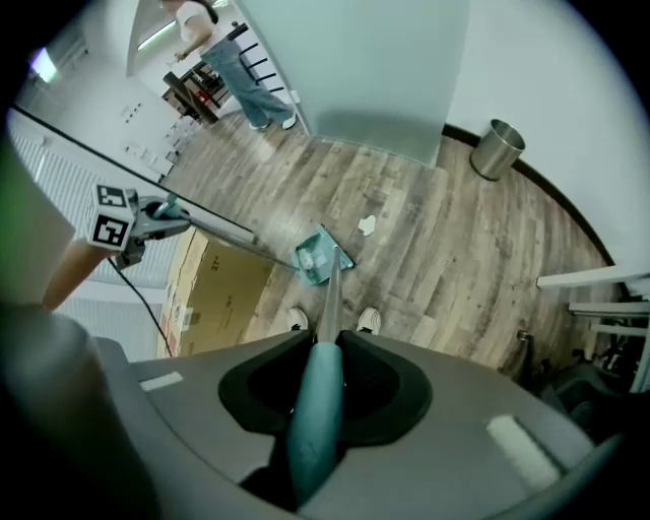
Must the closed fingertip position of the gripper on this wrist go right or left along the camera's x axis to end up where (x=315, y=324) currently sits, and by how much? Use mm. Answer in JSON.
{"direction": "left", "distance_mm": 61}

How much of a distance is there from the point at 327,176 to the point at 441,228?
28.06 inches

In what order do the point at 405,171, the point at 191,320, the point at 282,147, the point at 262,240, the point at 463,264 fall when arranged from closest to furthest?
the point at 191,320
the point at 463,264
the point at 405,171
the point at 262,240
the point at 282,147

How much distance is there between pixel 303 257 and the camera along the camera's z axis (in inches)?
31.52

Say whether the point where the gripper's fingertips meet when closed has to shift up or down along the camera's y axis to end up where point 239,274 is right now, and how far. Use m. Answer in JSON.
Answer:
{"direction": "down", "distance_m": 0.033}

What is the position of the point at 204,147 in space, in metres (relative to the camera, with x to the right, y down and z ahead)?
(-1.846, -1.621, 1.612)

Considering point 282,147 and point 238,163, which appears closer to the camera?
point 282,147

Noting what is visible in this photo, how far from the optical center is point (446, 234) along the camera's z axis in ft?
2.132

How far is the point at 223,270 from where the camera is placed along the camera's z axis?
566mm

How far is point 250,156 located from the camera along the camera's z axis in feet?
3.817

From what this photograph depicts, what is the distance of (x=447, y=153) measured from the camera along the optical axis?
70.0 cm

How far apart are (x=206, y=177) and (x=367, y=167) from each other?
68.41 inches

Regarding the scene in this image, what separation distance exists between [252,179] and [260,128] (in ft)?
2.401

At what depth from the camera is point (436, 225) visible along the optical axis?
26.37 inches

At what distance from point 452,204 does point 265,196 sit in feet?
3.827

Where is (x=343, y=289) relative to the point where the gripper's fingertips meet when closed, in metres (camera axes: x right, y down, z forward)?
(0.083, 0.114, 0.638)

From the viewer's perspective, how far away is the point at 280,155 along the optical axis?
1.045 meters

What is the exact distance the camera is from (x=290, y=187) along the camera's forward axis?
95.1 cm

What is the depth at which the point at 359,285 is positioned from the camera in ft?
2.387

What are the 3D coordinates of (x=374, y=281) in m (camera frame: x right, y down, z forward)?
(0.220, 0.123, 0.712)

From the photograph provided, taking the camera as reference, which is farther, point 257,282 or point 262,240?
point 262,240

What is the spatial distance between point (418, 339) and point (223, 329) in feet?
3.184

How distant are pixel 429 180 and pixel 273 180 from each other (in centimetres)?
101.3

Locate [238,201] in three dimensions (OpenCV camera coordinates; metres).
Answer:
(-0.721, -0.438, 1.080)

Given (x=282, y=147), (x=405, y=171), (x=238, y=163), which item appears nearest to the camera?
(x=405, y=171)

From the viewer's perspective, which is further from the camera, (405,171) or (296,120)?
(296,120)

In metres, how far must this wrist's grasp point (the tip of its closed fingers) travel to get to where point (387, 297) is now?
0.658
